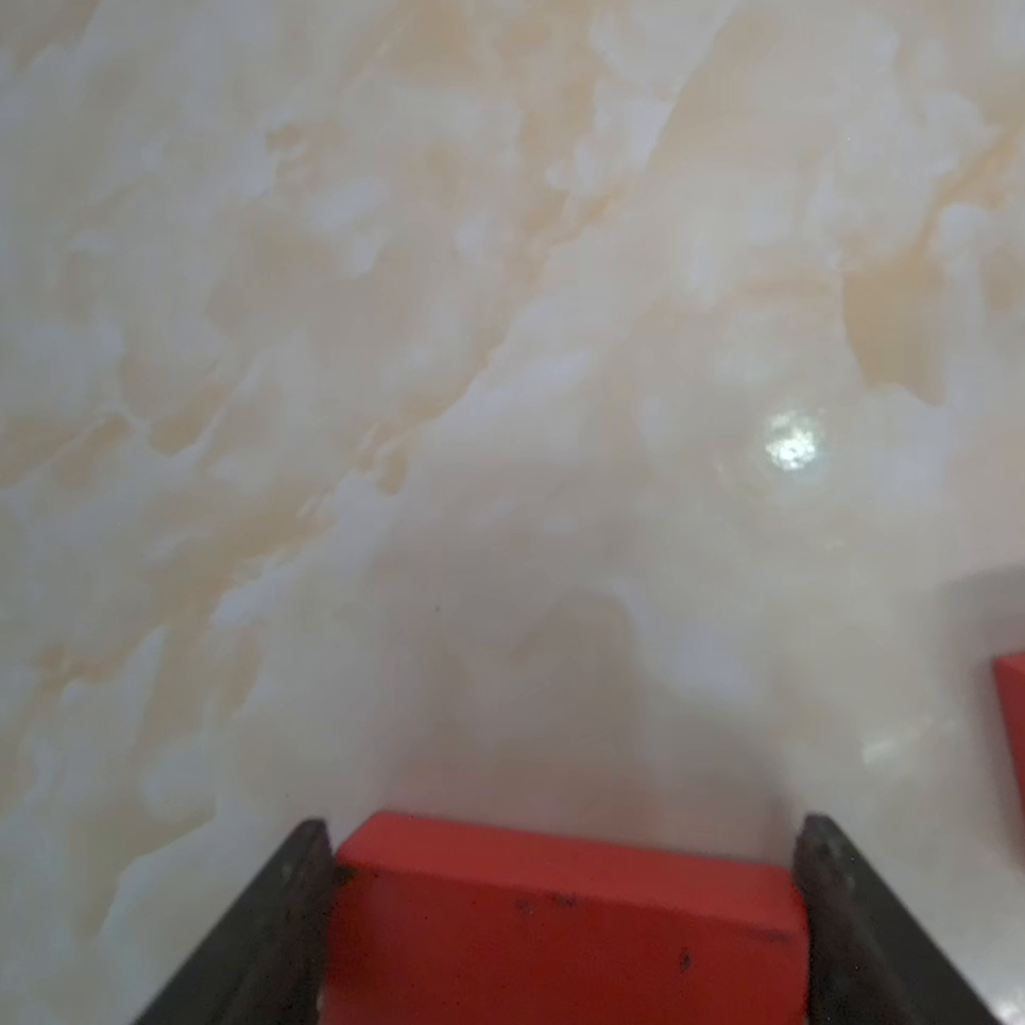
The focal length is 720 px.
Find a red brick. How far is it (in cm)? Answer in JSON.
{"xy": [551, 974], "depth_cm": 8.5}
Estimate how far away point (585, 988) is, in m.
0.085
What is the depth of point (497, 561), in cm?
10.6
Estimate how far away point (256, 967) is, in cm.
7.2
